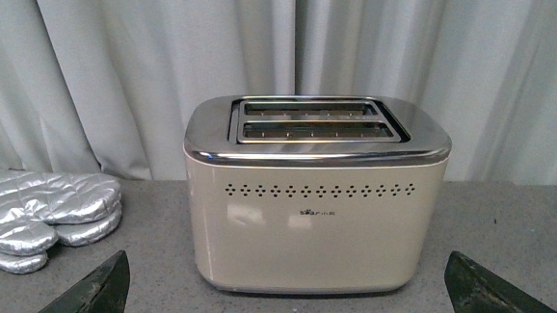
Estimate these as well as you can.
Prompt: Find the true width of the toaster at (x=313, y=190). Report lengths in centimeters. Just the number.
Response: 22.8

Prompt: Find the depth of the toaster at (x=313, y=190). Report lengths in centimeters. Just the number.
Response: 33.4

